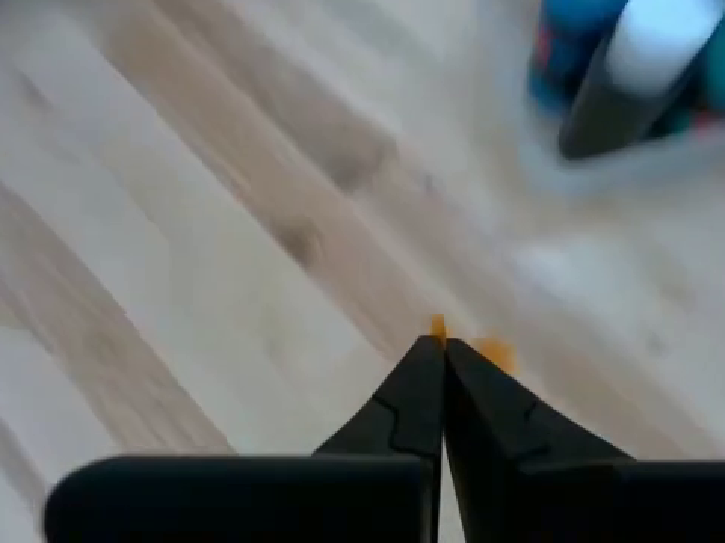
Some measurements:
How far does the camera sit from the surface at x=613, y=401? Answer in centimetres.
Roughly 21.5 cm.

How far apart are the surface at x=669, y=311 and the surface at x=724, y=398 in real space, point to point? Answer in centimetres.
Around 4.4 cm.

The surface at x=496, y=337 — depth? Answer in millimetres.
231 mm from the camera.

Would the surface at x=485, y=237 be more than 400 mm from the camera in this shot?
No.

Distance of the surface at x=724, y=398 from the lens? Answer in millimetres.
205 mm or so.

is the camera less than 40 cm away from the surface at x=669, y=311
Yes.

